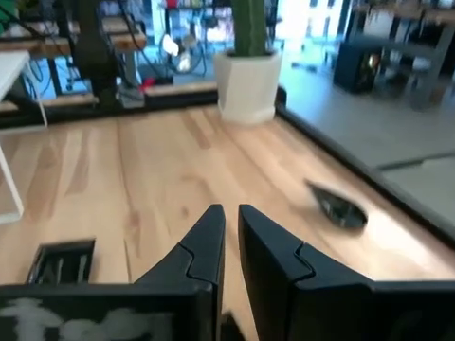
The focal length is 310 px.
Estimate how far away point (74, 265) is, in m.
0.327
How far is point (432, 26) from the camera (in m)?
2.824
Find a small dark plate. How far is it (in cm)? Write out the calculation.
Pixel: (61, 266)
Edge pixels: (33, 261), (91, 261)
Span in the image = 91 - 33 = 58 px
Real span ≈ 6.4 cm
Depth = focal length · real span / span in the image = 310 · 6.4 / 58 = 34.2 cm
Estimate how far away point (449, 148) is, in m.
2.335
